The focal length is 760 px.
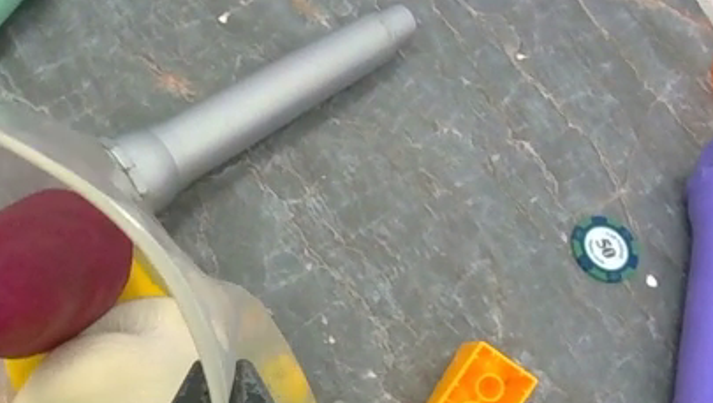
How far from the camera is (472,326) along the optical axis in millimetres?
411

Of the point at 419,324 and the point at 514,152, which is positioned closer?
the point at 419,324

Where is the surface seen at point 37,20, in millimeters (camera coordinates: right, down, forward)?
(-179, -103, 418)

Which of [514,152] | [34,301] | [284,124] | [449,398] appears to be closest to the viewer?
[34,301]

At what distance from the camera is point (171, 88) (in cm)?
42.3

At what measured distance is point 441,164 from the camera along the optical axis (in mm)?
452

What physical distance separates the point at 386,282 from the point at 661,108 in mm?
229

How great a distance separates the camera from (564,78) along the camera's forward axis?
50.9 centimetres

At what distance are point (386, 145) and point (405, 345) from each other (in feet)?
0.388

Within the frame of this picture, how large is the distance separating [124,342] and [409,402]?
203 millimetres

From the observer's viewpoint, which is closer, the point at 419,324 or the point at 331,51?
the point at 419,324

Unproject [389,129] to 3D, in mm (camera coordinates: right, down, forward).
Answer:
(17, -40, 453)

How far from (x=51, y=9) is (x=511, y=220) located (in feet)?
0.938

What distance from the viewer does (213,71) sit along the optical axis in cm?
43.6

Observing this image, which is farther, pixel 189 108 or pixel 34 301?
pixel 189 108

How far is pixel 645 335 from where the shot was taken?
1.445 feet

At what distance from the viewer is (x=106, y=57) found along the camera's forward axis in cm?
42.0

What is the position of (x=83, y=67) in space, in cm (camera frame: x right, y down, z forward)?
(-15.1, -7.4, 41.2)

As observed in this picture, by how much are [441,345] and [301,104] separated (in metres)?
0.146

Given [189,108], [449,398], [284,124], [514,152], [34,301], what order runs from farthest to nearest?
[514,152] → [284,124] → [189,108] → [449,398] → [34,301]

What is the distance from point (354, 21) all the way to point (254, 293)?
0.170 metres

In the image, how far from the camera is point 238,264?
0.387 meters

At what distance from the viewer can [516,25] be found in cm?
51.8
